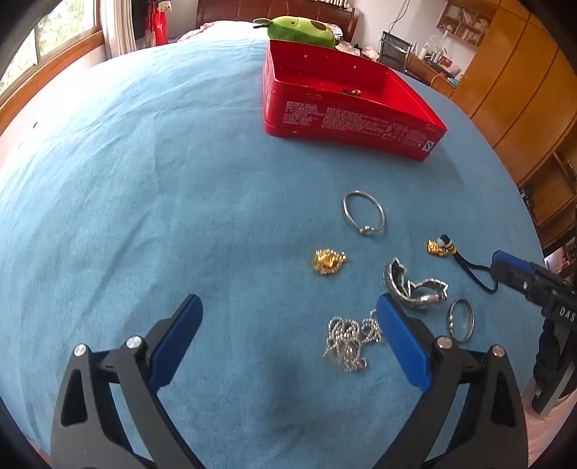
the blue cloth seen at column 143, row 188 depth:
17.9 cm.
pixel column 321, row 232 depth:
19.2 cm.
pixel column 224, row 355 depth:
13.2 cm.
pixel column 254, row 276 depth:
16.3 cm.
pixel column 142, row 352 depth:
6.1 cm.
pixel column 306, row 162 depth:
22.9 cm.
